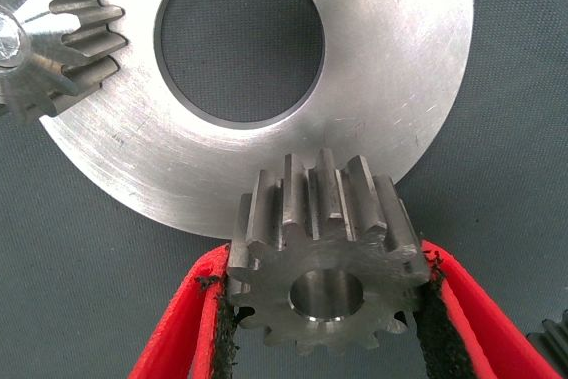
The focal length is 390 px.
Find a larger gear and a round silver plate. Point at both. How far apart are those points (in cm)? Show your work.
Larger gear: at (326, 264), depth ≈ 7.6 cm
Round silver plate: at (179, 165), depth ≈ 12.8 cm
Gap in the image plane ≈ 4.7 cm
Depth gap = 12.8 - 7.6 = 5.2 cm
Distance = √(gap in the image plane² + depth gap²) = √(4.7² + 5.2²) = 7.0 cm
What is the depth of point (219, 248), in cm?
8.9
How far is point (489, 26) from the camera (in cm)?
11.8
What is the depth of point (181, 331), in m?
0.071
